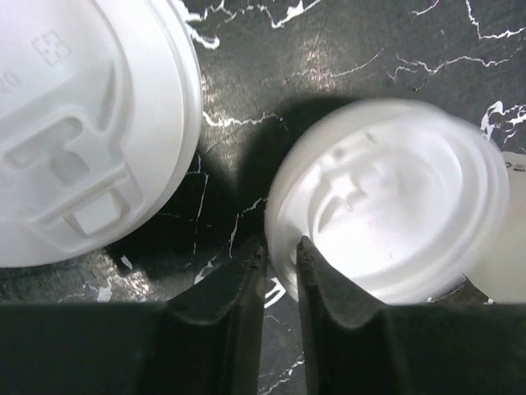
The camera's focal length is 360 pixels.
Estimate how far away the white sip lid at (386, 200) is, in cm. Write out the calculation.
Physical size ≈ 9.9 cm
Edge pixels: (270, 195), (506, 207)
Size in the image = √((506 - 270)² + (207 - 195)²) = 236 px
Depth = focal length × physical size / size in the image = 360 × 9.9 / 236 = 15.1 cm
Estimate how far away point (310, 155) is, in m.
0.135
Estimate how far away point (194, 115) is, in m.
0.101
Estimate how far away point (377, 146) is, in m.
0.137
